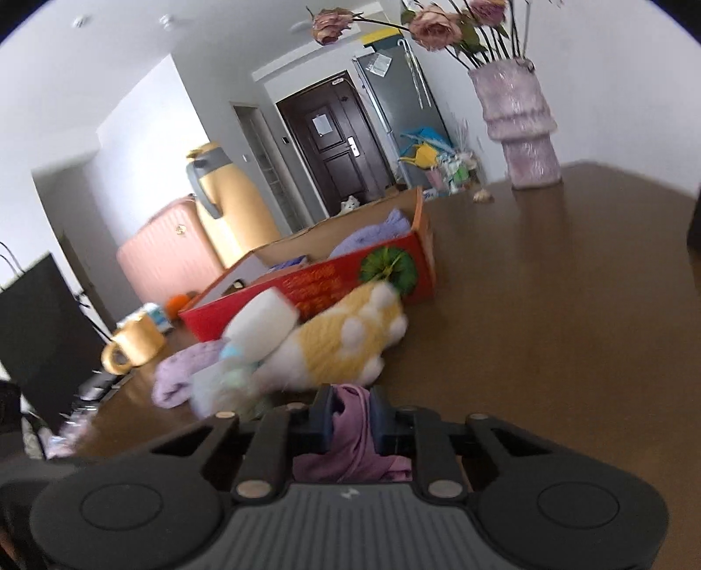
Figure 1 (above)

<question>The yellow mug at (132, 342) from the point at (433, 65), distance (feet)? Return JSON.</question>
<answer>{"value_ft": 8.2}</answer>
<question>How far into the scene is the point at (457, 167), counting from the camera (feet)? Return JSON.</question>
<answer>{"value_ft": 5.9}</answer>
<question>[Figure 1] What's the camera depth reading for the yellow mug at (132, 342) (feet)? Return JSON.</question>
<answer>{"value_ft": 1.7}</answer>
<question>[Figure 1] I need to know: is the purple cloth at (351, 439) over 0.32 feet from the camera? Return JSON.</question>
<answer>{"value": true}</answer>
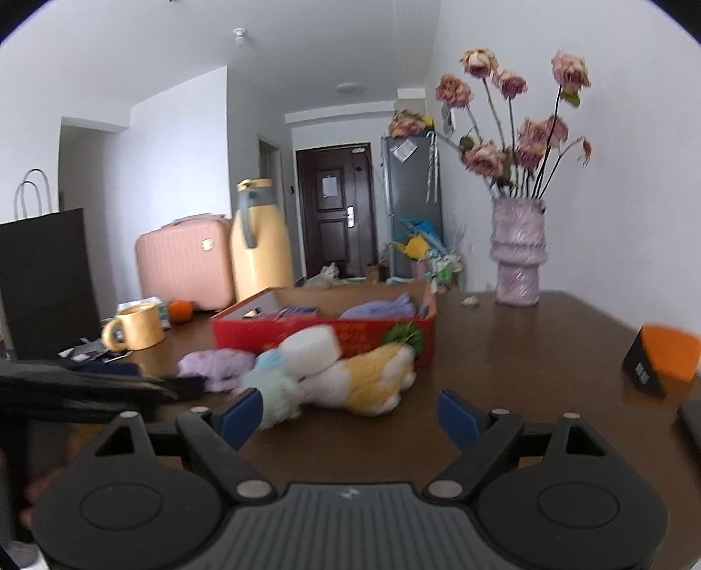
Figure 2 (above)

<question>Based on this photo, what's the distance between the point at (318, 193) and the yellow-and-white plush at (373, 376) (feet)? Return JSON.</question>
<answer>{"value_ft": 16.2}</answer>
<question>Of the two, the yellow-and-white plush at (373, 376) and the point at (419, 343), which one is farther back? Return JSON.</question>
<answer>{"value": "point at (419, 343)"}</answer>
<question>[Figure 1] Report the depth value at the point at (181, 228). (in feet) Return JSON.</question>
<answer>{"value_ft": 2.1}</answer>
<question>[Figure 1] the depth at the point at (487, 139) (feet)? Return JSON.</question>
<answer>{"value_ft": 4.7}</answer>
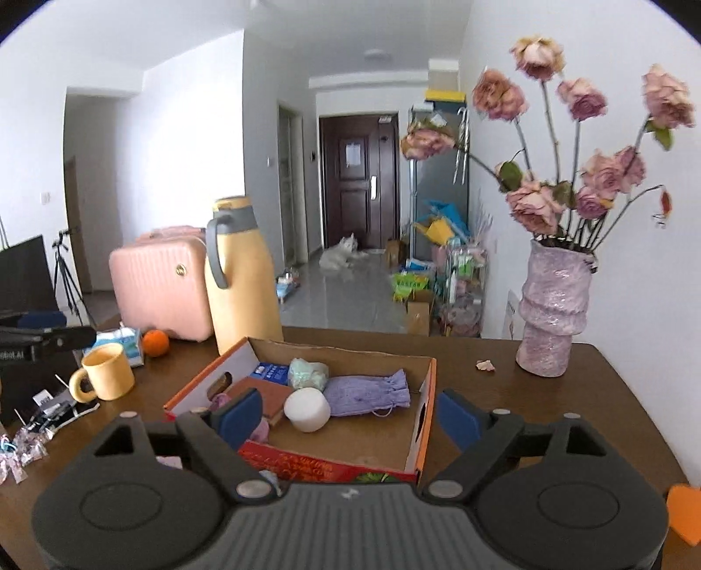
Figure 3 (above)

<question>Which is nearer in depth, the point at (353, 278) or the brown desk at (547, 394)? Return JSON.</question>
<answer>{"value": "brown desk at (547, 394)"}</answer>
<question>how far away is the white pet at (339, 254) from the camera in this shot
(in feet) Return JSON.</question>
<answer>{"value_ft": 13.8}</answer>
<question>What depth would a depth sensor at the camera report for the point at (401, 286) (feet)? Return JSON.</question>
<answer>{"value_ft": 9.4}</answer>
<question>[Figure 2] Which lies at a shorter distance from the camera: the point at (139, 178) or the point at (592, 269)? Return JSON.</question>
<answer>{"value": "point at (592, 269)"}</answer>
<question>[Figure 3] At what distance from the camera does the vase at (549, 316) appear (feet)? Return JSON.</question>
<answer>{"value_ft": 1.6}</answer>
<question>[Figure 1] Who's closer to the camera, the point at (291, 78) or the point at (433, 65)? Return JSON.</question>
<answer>{"value": "point at (433, 65)"}</answer>
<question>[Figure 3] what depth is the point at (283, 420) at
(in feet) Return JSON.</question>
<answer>{"value_ft": 1.5}</answer>
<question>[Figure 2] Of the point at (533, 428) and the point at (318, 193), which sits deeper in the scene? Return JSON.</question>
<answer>{"value": "point at (318, 193)"}</answer>
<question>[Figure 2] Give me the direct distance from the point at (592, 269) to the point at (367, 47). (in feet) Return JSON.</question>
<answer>{"value_ft": 9.9}</answer>
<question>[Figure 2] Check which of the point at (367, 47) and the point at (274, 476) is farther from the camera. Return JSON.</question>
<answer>{"value": "point at (367, 47)"}</answer>
